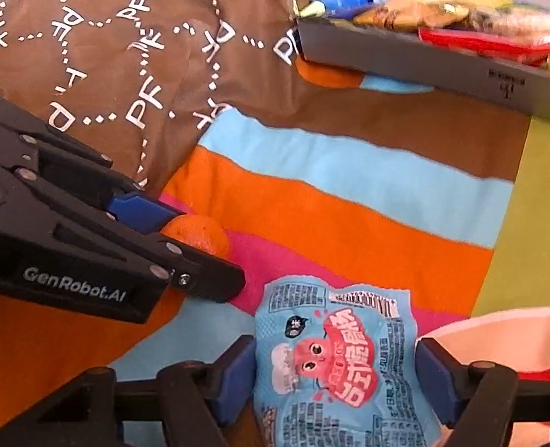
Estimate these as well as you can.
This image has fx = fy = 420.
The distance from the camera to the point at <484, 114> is 0.235 m.
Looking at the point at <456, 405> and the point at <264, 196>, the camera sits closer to the point at <456, 405>.
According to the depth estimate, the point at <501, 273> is 0.186 m from the camera.
